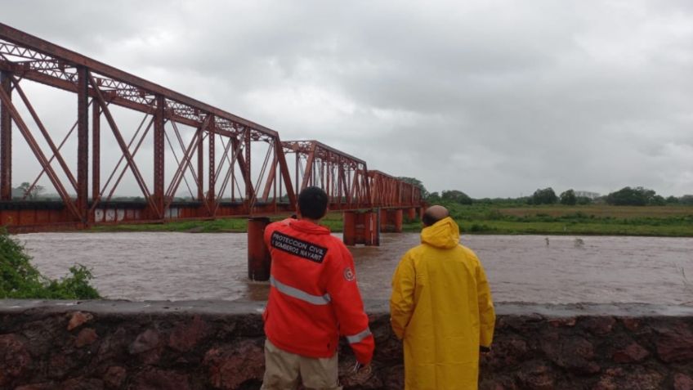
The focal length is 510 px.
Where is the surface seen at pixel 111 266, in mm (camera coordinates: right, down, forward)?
(-10382, 3178, 22484)

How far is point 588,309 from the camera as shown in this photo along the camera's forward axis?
3381 millimetres

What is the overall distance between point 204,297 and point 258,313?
1266 centimetres

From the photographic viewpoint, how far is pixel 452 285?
259 centimetres

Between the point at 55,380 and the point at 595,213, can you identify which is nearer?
the point at 55,380

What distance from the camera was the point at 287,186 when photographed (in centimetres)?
2114

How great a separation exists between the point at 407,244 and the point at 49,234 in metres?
33.0

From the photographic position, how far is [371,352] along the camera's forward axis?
2.41 m

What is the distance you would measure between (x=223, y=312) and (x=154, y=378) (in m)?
0.56

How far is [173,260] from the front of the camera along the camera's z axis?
2542 centimetres

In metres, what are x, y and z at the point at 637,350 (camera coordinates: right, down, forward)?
(1.82, 0.97, 3.18)

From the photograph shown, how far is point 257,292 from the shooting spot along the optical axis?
16.3 m

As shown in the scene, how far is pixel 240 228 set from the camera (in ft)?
165

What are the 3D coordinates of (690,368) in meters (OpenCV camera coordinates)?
(2.14, 1.08, 3.18)

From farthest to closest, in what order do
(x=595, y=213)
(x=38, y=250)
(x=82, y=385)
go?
1. (x=595, y=213)
2. (x=38, y=250)
3. (x=82, y=385)

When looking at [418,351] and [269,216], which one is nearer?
[418,351]

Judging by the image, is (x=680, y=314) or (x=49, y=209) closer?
(x=680, y=314)

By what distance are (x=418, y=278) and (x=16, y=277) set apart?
7.20 m

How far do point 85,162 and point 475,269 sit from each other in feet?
32.2

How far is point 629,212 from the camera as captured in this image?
72312 mm

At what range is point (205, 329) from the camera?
317 cm

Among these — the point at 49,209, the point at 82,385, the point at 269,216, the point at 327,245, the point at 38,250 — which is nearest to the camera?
the point at 327,245

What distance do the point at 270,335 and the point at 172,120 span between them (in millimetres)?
11837
